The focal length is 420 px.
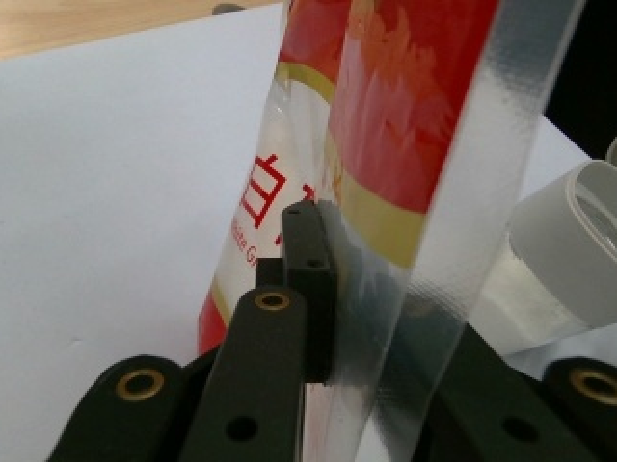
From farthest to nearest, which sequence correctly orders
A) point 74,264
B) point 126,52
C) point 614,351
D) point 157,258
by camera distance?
point 614,351, point 126,52, point 157,258, point 74,264

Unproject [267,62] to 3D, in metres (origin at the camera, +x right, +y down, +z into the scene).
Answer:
(-0.033, -0.132, 0.326)

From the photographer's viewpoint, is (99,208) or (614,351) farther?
(614,351)

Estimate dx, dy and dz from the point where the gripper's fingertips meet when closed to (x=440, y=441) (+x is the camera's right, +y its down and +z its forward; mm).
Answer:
(17, 27, -54)

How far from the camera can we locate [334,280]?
87mm

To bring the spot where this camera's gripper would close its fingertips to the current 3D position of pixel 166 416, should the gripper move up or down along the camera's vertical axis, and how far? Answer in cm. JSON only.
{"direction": "down", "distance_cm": 2.2}

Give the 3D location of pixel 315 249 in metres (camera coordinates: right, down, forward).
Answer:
(0.001, 0.004, 0.093)

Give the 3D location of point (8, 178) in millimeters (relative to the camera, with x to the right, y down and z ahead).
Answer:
(-148, -26, 195)

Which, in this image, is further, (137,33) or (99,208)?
(137,33)

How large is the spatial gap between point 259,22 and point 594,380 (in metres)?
0.357

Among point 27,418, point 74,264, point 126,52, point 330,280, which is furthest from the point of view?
point 126,52

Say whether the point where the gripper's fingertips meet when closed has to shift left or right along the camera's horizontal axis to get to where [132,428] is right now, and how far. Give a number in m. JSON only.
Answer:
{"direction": "left", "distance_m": 0.023}

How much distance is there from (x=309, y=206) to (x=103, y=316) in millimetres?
122

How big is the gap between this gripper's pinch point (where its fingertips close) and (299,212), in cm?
0.9

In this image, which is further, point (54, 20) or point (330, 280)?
point (54, 20)

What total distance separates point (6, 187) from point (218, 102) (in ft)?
0.463

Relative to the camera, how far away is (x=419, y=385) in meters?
0.063

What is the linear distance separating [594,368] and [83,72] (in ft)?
0.922

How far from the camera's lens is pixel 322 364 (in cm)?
8.8

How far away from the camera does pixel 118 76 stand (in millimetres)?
256

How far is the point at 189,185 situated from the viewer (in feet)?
0.787

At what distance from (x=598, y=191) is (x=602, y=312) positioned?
7.7 centimetres

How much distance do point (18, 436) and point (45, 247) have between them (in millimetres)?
81

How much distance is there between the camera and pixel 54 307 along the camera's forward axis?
0.581 ft

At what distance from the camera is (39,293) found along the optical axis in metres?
0.177

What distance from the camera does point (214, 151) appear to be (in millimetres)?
260

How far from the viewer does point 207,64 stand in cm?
29.6
